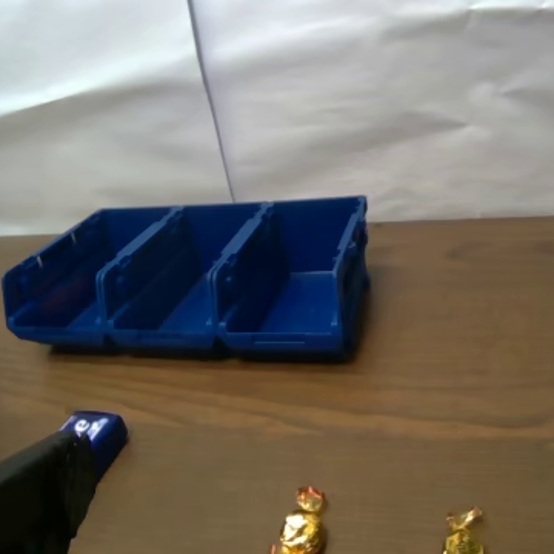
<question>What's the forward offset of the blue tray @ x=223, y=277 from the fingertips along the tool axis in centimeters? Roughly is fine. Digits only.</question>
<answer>27</answer>
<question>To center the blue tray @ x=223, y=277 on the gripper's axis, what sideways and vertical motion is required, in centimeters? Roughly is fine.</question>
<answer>left by 9, then down by 11</answer>
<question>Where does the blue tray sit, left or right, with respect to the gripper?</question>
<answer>left</answer>
